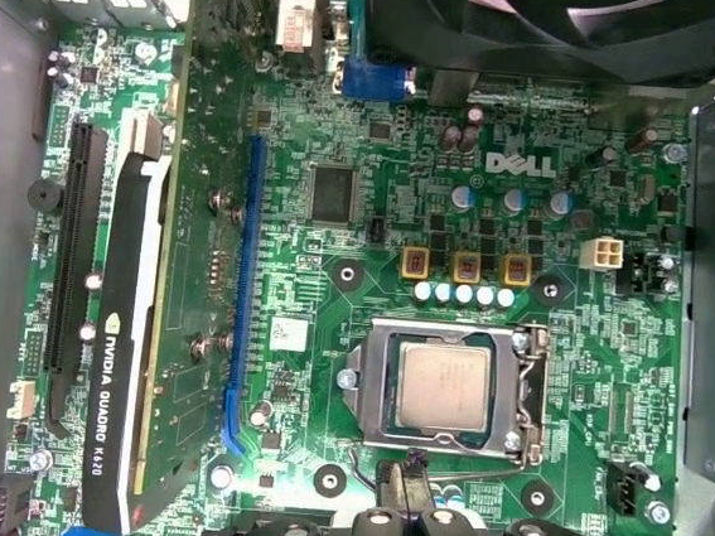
Input: how far away is the cpu at [441, 386] from the motherboard at [381, 153]
Round it.
Output: 9 centimeters
Input: how far away is the shiny metal socket bracket at [531, 386] from the surface at [154, 423]
Round it.
Output: 13 centimeters
Input: how far away is the surface at [42, 43] from the surface at [57, 400]
Round it.
Output: 13 centimeters
Input: how far away is the surface at [141, 273] from the surface at [227, 46]
Round it.
Output: 7 centimeters
Input: how far away is the surface at [569, 434] from the surface at [51, 356]
Round it.
Output: 19 centimeters
